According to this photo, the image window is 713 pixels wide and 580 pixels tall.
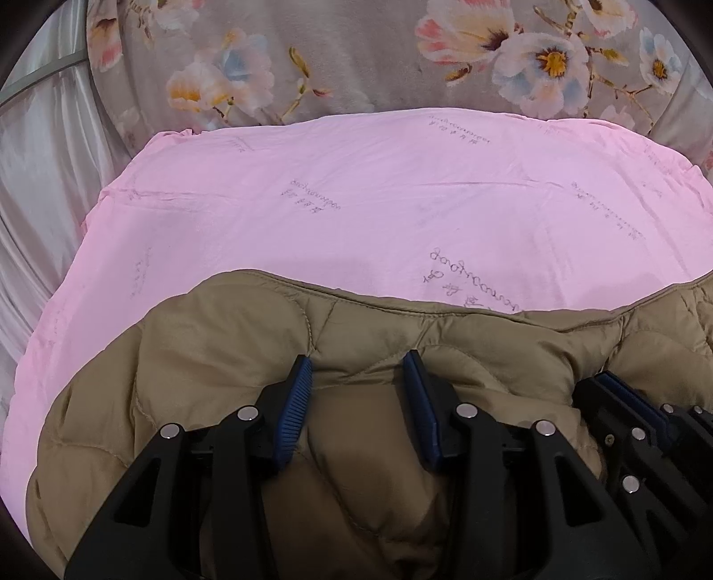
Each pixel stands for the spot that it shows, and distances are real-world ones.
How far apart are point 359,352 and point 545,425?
0.268 ft

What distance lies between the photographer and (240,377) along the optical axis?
103 mm

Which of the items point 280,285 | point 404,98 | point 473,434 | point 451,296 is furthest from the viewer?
point 404,98

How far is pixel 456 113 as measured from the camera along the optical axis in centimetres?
35.7

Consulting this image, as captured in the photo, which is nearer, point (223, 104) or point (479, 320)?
point (479, 320)

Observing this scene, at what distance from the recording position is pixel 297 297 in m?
0.13

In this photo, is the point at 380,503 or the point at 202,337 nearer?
the point at 380,503

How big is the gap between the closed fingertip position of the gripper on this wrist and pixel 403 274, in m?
0.08

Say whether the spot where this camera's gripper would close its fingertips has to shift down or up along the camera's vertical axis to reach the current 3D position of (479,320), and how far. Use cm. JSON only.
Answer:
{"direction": "up", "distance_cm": 2.1}

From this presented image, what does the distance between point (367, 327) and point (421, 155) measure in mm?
262

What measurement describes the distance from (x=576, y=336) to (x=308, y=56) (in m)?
0.53

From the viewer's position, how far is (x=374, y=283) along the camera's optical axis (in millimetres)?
189

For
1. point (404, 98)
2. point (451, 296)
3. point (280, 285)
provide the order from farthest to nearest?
point (404, 98) > point (451, 296) > point (280, 285)

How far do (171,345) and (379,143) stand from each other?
1.117ft

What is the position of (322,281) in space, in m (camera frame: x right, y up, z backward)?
(-0.024, 0.006, -0.197)

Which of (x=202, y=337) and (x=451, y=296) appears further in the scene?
(x=451, y=296)

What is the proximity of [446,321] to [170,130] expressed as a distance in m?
0.73

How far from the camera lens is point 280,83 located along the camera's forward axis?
39.4 cm

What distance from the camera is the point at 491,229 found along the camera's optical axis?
0.21 meters

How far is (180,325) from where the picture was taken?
4.25 inches

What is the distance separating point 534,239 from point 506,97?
38.2cm

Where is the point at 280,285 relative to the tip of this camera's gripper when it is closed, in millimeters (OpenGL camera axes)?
(-39, 37, -5)

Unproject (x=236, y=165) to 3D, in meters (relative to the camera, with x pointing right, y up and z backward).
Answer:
(-0.176, 0.182, -0.346)

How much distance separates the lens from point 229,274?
13.6cm

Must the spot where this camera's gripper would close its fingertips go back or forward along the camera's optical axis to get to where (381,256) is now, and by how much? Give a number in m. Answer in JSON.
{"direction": "forward", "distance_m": 0.076}

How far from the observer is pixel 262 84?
1.293ft

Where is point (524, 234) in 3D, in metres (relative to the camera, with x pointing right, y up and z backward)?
(0.141, 0.046, -0.197)
